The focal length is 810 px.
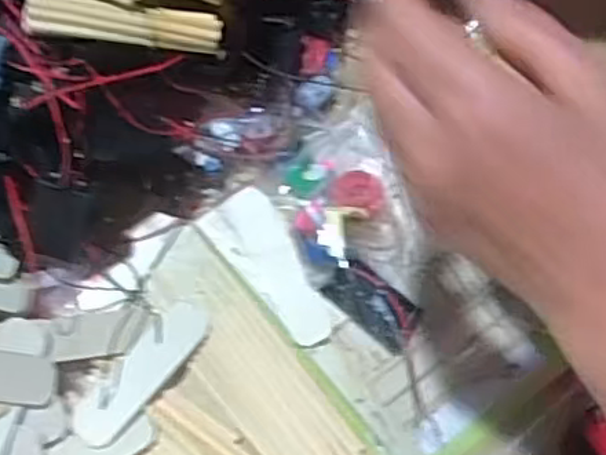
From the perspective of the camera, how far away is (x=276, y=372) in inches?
19.60

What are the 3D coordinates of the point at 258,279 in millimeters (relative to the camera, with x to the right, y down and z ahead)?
(-28, 32, 506)

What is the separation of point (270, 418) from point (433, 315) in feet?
0.390

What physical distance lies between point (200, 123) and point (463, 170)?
0.255 m

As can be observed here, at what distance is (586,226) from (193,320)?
278mm

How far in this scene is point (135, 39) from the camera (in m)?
0.430

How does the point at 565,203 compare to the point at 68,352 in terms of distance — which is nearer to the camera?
the point at 565,203

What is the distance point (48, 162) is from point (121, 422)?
155 millimetres

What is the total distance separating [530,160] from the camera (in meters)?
0.275

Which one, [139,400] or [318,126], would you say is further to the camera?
[318,126]

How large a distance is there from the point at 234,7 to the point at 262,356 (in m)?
0.213

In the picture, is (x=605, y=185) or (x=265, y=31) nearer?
(x=605, y=185)

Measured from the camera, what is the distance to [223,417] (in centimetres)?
48.8

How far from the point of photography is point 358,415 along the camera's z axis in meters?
0.498

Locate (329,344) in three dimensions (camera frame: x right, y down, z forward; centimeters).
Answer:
(1.6, 7.1, 49.9)

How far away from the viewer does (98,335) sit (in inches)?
18.80

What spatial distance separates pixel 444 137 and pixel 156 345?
262mm

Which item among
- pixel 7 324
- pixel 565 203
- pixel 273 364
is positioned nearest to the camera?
pixel 565 203

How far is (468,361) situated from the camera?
20.27 inches

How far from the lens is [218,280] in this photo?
1.657 feet

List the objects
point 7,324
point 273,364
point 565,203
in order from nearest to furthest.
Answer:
point 565,203 → point 7,324 → point 273,364

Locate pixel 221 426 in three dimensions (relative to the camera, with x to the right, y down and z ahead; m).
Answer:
(-0.049, 0.120, 0.486)

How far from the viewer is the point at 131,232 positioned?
510mm
